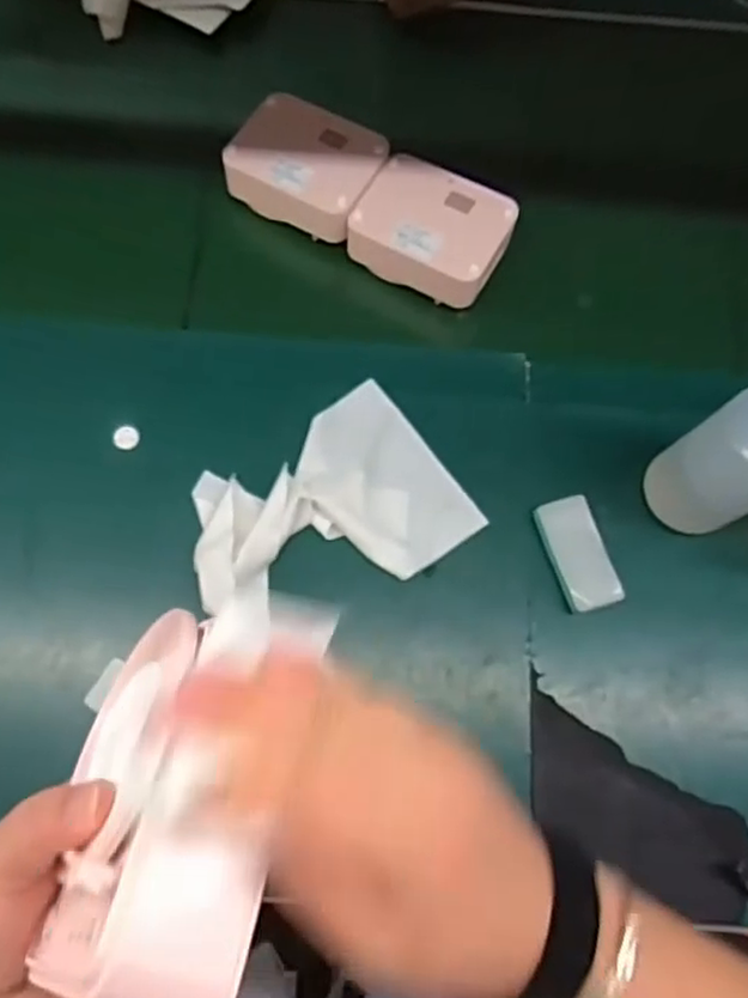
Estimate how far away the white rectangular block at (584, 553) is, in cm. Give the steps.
Edges: (555, 500), (600, 608)
Real size ≈ 9.5 cm
Size in the image = sqrt((600 - 555)^2 + (608 - 500)^2) = 117 px
Focal length ≈ 800 px
Distance from the camera = focal length * real size / size in the image = 800 * 9.5 / 117 = 65.0 cm
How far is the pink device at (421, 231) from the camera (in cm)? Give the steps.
Edges: (359, 199), (500, 259)
Real size ≈ 13.8 cm
Size in the image = sqrt((500 - 359)^2 + (259 - 199)^2) = 153 px
Distance from the camera = focal length * real size / size in the image = 800 * 13.8 / 153 = 72.2 cm
